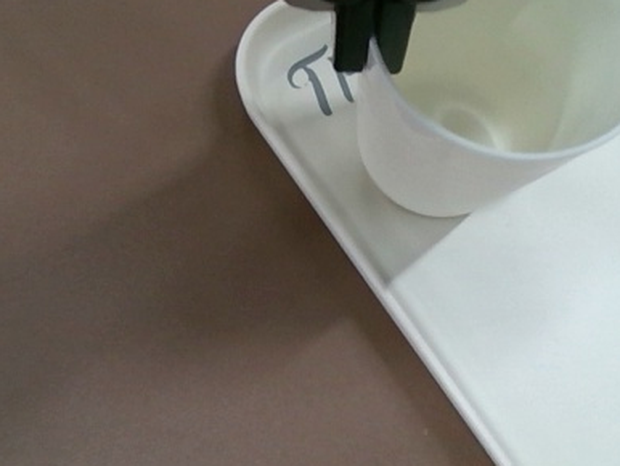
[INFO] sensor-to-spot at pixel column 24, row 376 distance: 19.2 cm
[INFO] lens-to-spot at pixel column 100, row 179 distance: 21.5 cm
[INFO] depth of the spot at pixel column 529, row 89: 20.6 cm
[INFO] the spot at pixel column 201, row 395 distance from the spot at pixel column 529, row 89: 14.7 cm
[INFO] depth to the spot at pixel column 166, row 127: 22.4 cm
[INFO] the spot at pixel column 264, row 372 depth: 20.1 cm
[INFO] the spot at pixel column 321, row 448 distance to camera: 19.6 cm
